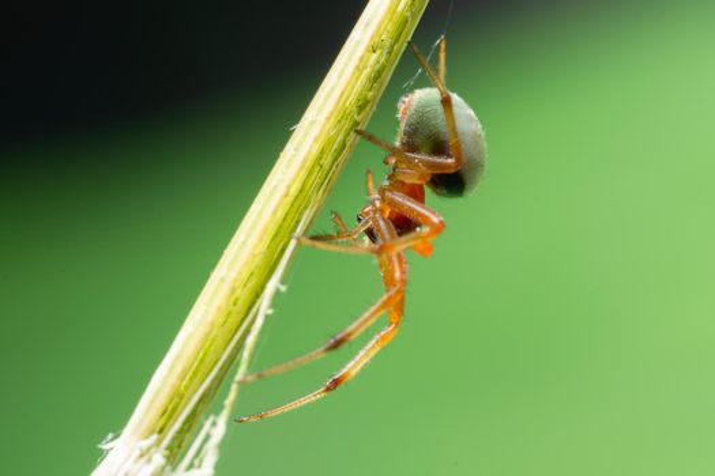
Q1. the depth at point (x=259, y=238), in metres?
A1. approx. 0.025 metres

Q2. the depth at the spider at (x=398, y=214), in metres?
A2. approx. 0.039 metres

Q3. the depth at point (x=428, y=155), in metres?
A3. approx. 0.038 metres

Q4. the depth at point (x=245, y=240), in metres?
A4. approx. 0.025 metres

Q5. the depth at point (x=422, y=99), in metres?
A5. approx. 0.037 metres

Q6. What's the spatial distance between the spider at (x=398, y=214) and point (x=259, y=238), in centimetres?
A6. approx. 1.4 centimetres

